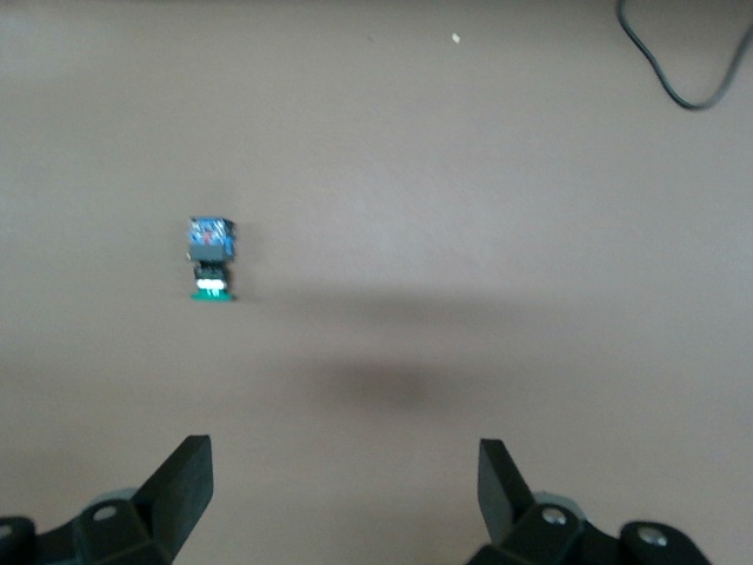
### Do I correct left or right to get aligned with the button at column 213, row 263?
Left.

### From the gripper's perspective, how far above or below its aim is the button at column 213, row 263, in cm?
4.8 cm up.

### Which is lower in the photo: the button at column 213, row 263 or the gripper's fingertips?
The gripper's fingertips.

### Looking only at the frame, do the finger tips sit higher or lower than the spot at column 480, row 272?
Lower.

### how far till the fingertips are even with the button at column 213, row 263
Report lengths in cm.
27.7 cm.

